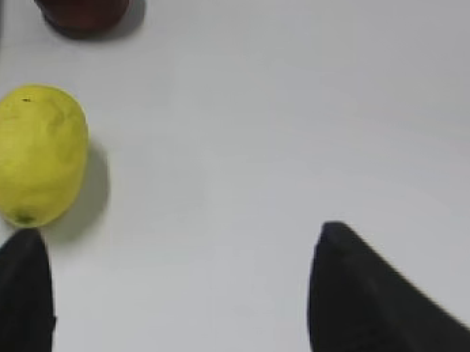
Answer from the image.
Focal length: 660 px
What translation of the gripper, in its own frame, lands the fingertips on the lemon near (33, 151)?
6.7 centimeters left; 5.7 centimeters down; 17.9 centimeters forward.
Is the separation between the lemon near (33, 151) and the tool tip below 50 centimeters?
Yes.
